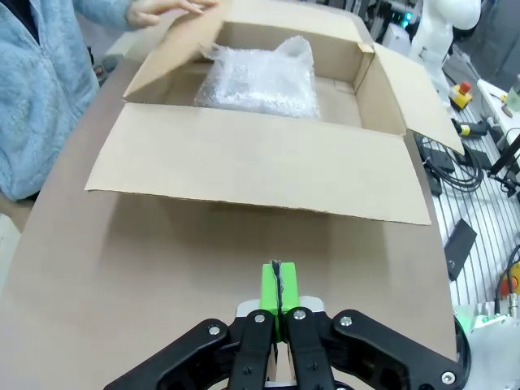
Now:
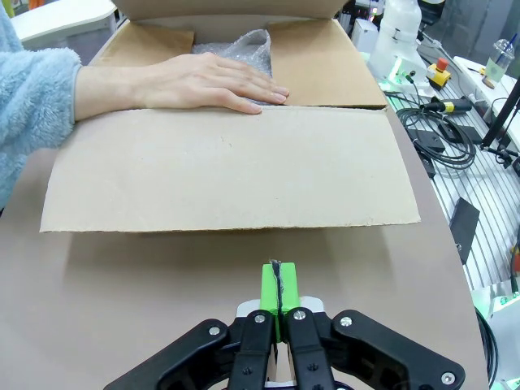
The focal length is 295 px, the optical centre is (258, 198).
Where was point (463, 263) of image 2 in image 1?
[452, 279]
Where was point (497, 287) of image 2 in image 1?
[482, 306]
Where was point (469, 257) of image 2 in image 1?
[460, 275]
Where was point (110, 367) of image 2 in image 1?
[140, 330]
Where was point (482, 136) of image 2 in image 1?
[492, 163]
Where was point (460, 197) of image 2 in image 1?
[461, 218]
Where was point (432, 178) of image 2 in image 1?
[438, 196]
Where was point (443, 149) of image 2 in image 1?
[452, 170]
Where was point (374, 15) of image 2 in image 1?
[408, 23]
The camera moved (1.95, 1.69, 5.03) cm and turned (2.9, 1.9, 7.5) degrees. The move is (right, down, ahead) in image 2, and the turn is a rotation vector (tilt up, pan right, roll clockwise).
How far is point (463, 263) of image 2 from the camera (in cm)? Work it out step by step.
In image 1: (452, 279)
Lens distortion: too large to triangulate
Depth ≈ 44.1 cm
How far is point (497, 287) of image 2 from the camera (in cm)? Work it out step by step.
In image 1: (482, 306)
Lens distortion: too large to triangulate
Depth ≈ 40.3 cm
